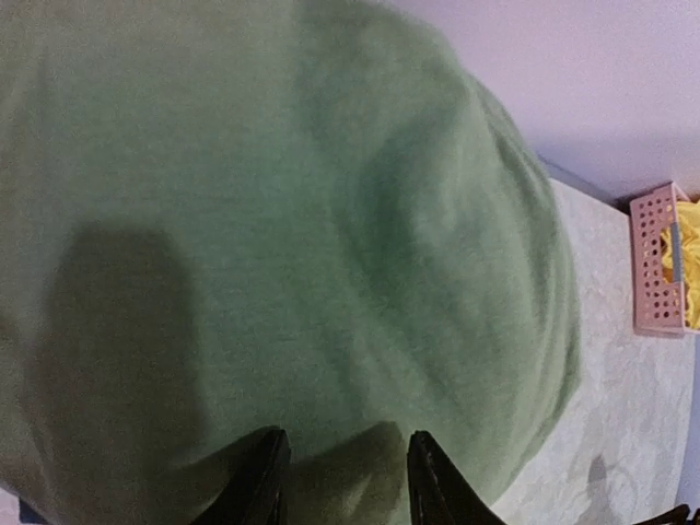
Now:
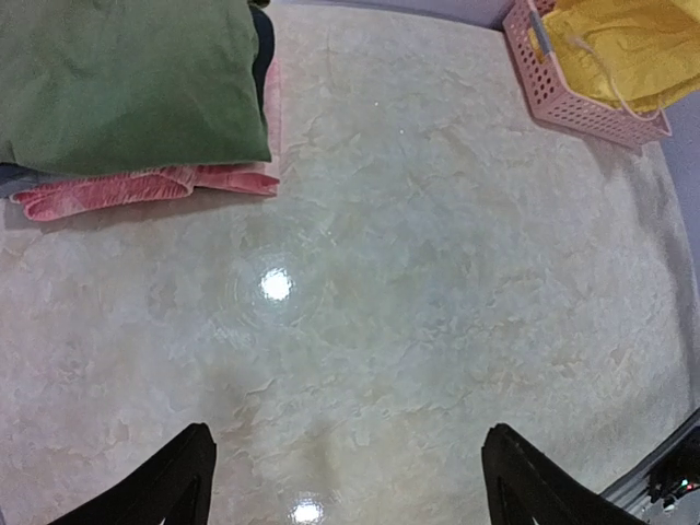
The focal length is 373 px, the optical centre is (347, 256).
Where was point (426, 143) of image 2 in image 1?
hidden
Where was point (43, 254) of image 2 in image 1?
hidden
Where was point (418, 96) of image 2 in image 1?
hidden
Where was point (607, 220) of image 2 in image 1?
[650, 420]
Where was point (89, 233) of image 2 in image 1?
hidden
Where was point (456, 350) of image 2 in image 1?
out of view
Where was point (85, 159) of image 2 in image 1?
out of view
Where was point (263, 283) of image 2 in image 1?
out of view
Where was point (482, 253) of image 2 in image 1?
[571, 477]
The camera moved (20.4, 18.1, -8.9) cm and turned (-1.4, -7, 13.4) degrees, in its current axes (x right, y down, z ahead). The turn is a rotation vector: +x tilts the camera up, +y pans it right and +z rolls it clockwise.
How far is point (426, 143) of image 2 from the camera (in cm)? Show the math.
Same point in image 1: hidden, so can't triangulate
Estimated depth ~ 39.4 cm
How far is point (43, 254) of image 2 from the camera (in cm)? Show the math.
Same point in image 1: hidden, so can't triangulate
Estimated depth ~ 27.4 cm
